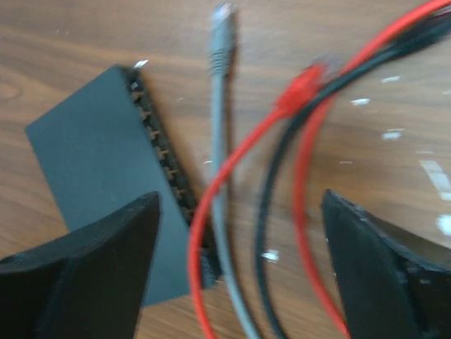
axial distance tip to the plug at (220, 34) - 11 centimeters
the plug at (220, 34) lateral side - left
